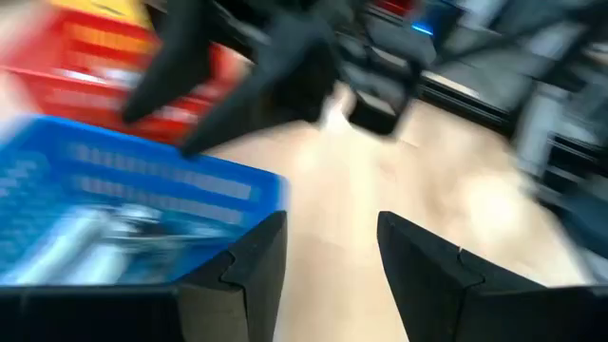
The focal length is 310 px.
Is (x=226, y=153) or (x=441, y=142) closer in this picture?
(x=226, y=153)

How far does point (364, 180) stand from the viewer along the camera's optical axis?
1.080ft

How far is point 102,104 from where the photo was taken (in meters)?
0.227

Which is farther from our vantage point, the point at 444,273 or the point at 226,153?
the point at 226,153

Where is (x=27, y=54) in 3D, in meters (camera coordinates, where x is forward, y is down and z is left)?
(0.212, -0.083, 0.194)

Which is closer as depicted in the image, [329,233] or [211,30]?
[211,30]

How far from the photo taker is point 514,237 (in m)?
0.351

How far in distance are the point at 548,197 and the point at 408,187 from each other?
0.248 m

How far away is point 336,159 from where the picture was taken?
1.116 feet

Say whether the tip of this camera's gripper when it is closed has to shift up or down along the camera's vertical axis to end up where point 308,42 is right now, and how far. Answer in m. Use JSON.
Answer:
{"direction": "up", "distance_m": 0.079}

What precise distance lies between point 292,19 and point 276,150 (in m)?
0.180

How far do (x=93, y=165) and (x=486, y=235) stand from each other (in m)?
0.369

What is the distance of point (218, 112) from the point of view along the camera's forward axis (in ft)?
0.427

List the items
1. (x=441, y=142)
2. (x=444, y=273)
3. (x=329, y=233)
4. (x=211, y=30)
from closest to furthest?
(x=444, y=273) → (x=211, y=30) → (x=329, y=233) → (x=441, y=142)

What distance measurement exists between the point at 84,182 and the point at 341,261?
7.55 inches

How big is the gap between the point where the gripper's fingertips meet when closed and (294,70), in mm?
78

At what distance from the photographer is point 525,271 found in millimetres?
313

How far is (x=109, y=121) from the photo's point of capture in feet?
0.781

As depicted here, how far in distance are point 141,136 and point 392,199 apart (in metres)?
0.245

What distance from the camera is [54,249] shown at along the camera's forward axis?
0.174 m

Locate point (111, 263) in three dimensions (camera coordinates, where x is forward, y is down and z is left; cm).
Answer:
(17.9, 5.3, 11.4)

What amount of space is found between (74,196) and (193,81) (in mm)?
119

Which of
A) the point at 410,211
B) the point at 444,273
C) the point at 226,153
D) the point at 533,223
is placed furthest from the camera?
the point at 533,223

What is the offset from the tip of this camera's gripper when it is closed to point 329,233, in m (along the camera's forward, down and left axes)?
(0.153, 0.032, -0.009)

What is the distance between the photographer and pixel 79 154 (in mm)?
191

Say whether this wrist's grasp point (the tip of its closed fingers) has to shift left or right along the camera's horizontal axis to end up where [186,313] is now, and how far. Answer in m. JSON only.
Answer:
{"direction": "left", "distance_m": 0.025}

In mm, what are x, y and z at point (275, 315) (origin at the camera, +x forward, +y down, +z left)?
(89, 41, 9)
